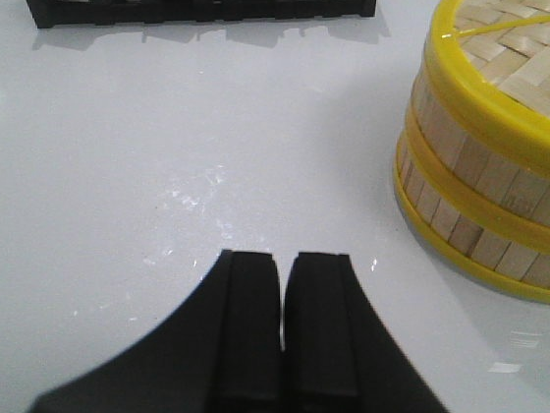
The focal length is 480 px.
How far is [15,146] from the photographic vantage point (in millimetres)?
446

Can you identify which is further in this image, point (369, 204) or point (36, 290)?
point (369, 204)

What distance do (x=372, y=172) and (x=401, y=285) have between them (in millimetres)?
111

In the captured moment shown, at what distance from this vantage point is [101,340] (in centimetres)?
33.3

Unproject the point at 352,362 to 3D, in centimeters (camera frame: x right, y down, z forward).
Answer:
(1.3, 2.5, 8.0)

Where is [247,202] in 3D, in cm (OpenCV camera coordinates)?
(-2.3, -0.4, 40.4)

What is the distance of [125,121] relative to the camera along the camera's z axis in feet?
1.529

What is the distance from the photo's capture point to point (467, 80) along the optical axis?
10.98 inches

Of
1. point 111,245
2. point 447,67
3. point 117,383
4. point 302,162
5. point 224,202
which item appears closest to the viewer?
point 117,383

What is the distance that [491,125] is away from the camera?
0.270 metres

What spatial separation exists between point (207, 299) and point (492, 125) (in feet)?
0.757

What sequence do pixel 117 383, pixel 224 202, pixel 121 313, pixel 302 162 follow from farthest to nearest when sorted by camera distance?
pixel 302 162
pixel 224 202
pixel 121 313
pixel 117 383

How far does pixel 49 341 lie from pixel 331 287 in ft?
0.959

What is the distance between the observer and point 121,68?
1.701ft

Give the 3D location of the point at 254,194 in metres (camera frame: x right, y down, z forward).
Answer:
(-0.017, -0.010, 0.409)

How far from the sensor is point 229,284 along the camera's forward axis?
100mm

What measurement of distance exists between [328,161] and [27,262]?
255mm

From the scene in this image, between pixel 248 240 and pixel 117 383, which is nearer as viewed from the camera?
pixel 117 383

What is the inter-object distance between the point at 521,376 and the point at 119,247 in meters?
0.294

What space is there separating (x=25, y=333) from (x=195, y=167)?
0.180 metres

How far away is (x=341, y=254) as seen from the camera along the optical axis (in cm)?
34.9

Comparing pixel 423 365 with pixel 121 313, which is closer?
pixel 423 365

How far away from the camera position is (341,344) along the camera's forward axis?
84 millimetres
